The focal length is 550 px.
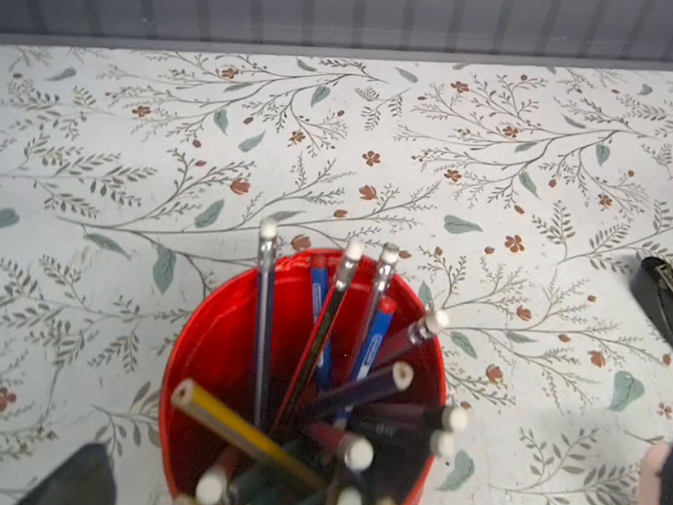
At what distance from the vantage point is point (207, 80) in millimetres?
538

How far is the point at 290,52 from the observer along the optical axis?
575mm

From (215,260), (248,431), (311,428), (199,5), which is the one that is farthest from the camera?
(199,5)

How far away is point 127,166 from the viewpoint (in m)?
0.469

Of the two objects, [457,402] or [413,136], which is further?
[413,136]

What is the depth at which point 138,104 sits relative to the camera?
514mm

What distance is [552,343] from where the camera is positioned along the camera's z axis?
39.5 cm

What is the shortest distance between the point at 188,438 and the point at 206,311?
0.138ft

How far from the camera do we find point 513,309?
41.1 centimetres

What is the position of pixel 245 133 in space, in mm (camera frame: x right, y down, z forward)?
(-81, -103, 499)

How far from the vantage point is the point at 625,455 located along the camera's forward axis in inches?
13.97

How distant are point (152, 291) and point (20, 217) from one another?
122mm

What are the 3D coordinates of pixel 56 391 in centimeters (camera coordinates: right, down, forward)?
(-16.5, 7.3, 36.4)

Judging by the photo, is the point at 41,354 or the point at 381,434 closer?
the point at 381,434

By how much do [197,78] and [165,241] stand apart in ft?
0.613

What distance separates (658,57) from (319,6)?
434 mm

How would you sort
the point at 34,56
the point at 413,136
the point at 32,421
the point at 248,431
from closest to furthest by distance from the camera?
1. the point at 248,431
2. the point at 32,421
3. the point at 413,136
4. the point at 34,56

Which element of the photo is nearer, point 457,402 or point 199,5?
point 457,402

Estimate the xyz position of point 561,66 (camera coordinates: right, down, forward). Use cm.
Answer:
(26.0, -19.9, 59.3)

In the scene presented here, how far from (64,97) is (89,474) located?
494mm

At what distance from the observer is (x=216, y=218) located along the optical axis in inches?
17.50

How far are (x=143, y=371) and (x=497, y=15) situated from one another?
0.494 metres

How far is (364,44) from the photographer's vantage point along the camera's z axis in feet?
2.032
